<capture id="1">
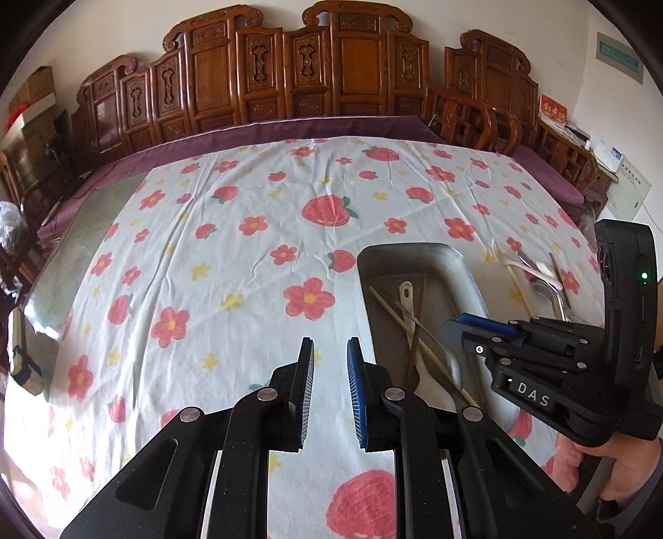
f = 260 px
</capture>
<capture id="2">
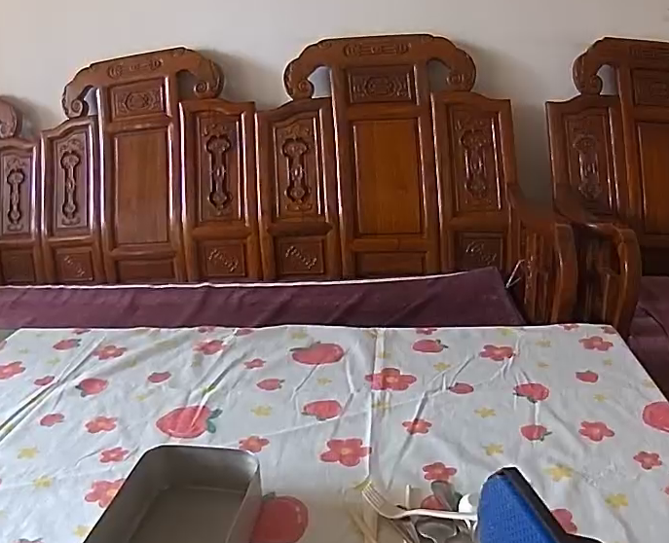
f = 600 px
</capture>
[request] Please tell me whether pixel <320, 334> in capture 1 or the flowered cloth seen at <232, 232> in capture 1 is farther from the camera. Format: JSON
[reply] {"answer": "flowered cloth seen at <232, 232> in capture 1"}
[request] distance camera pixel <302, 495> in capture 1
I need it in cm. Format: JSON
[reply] {"answer_cm": 16.1}
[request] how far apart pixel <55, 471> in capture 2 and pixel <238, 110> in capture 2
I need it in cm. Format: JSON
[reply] {"answer_cm": 122.5}
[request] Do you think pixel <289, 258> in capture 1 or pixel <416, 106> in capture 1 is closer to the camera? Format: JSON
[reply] {"answer": "pixel <289, 258> in capture 1"}
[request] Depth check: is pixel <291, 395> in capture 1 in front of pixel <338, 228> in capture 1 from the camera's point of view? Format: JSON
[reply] {"answer": true}
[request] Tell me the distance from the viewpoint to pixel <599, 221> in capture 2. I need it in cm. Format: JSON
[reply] {"answer_cm": 113.3}
